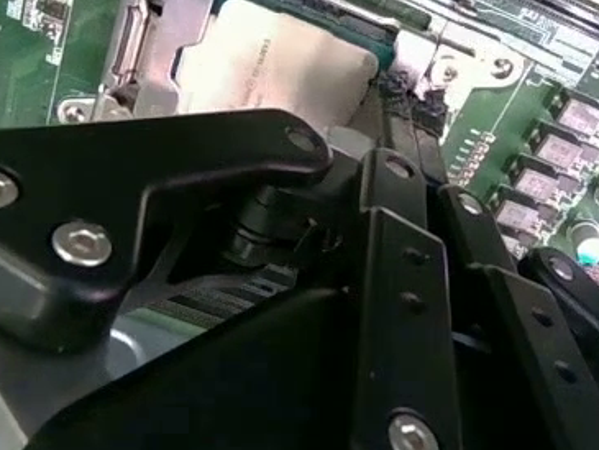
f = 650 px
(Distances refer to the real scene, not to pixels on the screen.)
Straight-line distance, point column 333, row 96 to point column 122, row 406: 105 millimetres.
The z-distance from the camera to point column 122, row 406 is 64 millimetres.
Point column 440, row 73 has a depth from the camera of 148 millimetres.
